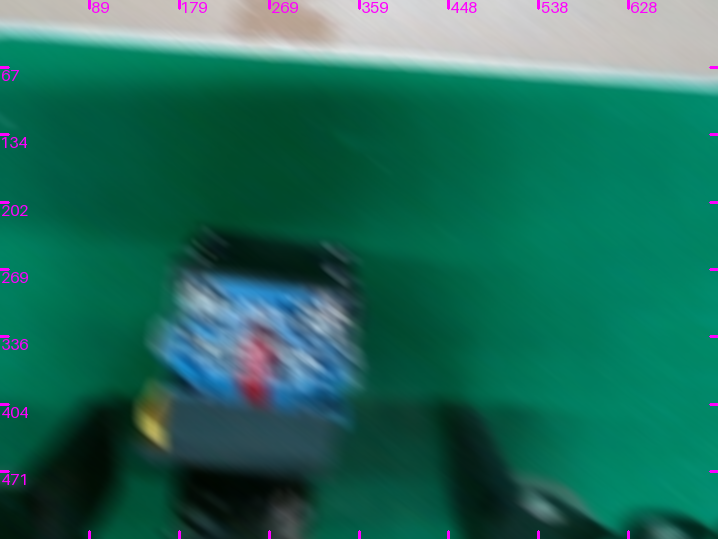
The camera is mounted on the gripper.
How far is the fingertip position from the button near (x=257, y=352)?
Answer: 2.6in
